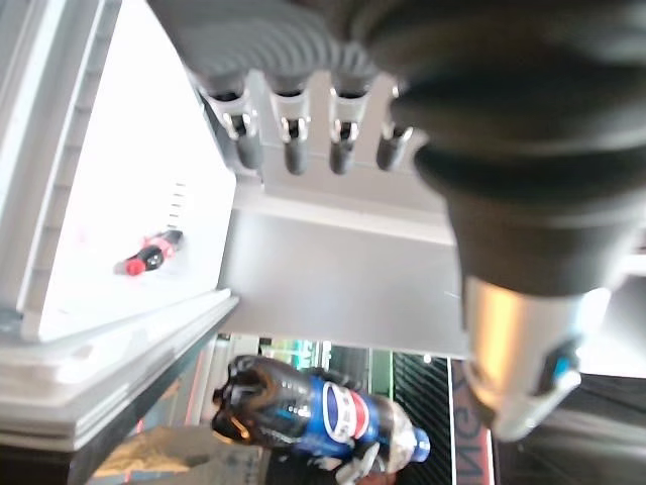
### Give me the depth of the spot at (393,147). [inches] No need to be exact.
The camera is 7 inches from the spot at (393,147).

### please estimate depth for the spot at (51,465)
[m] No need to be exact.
Roughly 0.14 meters from the viewpoint.

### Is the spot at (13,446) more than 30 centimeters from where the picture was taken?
nope

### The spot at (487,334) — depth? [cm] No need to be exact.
I'd say 9 centimeters.

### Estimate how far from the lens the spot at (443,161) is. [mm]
Approximately 68 millimeters.

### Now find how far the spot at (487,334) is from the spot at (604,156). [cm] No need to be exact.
About 5 centimeters apart.

